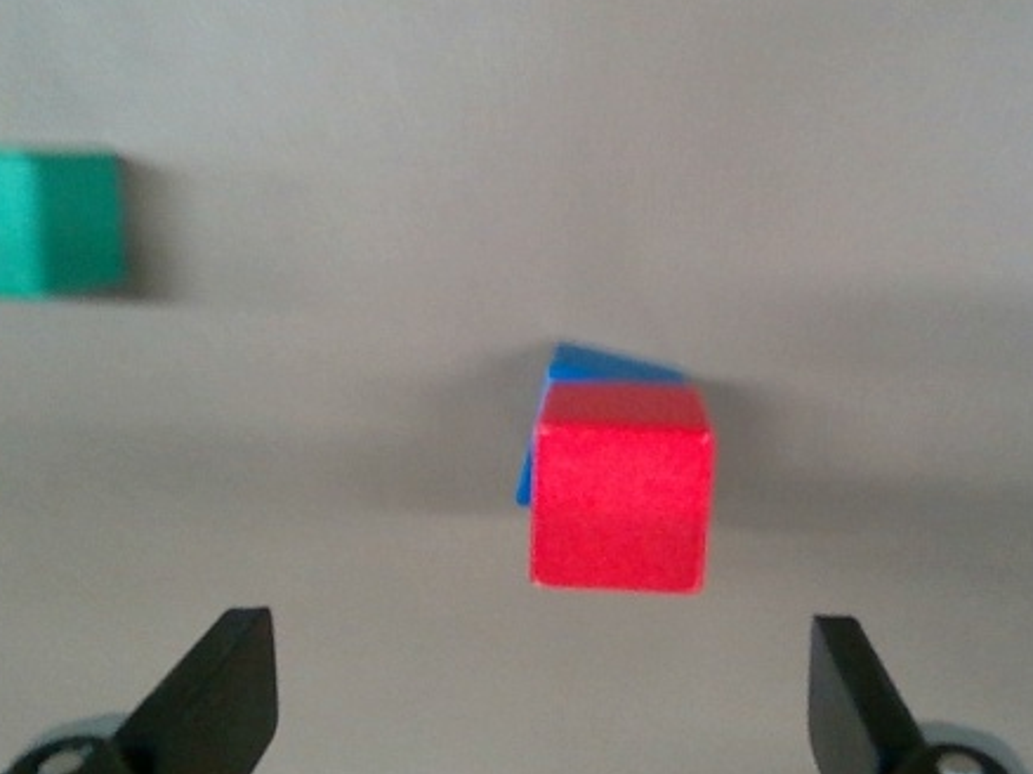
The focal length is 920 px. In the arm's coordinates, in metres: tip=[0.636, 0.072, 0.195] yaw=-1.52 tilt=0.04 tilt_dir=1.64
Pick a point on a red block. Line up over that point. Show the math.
Red block: pixel (623, 454)
Spot straight below the gripper: (587, 468)
Error right in the picture ≈ 0.011 m
Error up in the picture ≈ 0.003 m
Picture right, in the arm's axes = (cos(yaw), sin(yaw)) = (cos(-1.52), sin(-1.52)) = (0.051, -0.999)
Picture up, in the arm's axes = (-sin(yaw), cos(yaw)) = (0.999, 0.051)
Move = error right · picture right + error up · picture up = 0.011 · (0.051, -0.999) + 0.003 · (0.999, 0.051) = (0.004, -0.011) m
Goal = tip + move = (0.636, 0.072) + (0.004, -0.011) = (0.640, 0.061) m
Length of the move = √(0.004² + (-0.011)²) = 0.012 m
Lined up before moving (within 0.02 m)? 0.012 < 0.02, so yes
